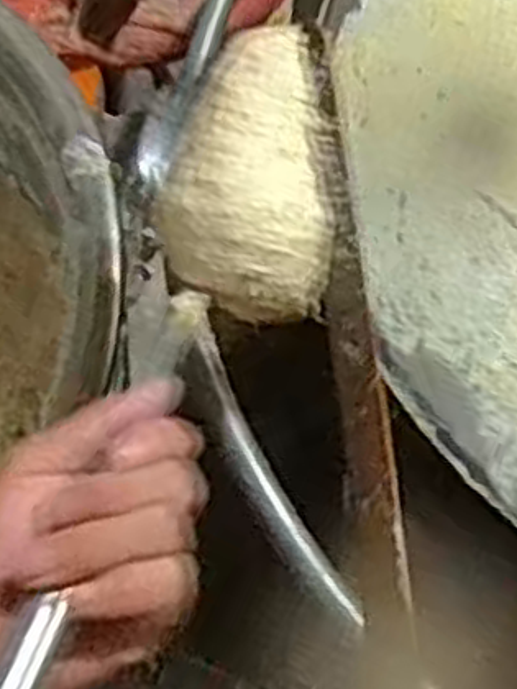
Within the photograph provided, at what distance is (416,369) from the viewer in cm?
56.7

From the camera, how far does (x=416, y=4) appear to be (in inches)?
25.72

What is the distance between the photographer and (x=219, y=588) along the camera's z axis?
4.380ft

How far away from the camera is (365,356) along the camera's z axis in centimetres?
45.7

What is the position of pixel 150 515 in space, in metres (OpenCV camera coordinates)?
(-0.036, 0.057, 0.374)

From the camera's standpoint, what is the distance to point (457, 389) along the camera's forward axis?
1.845 feet

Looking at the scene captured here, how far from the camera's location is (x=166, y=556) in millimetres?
374

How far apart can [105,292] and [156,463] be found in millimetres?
274

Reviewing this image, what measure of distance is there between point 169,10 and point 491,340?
1.488 feet

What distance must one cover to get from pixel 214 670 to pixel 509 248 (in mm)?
871

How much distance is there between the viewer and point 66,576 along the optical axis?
36.1 centimetres

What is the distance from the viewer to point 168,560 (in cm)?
37.4

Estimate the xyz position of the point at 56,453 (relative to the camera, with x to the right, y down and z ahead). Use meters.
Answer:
(-0.072, 0.038, 0.394)

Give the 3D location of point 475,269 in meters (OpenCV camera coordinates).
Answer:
(0.121, -0.042, 0.586)

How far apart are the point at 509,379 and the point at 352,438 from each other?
13.6cm

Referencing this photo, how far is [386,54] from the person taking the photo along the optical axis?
2.104 ft
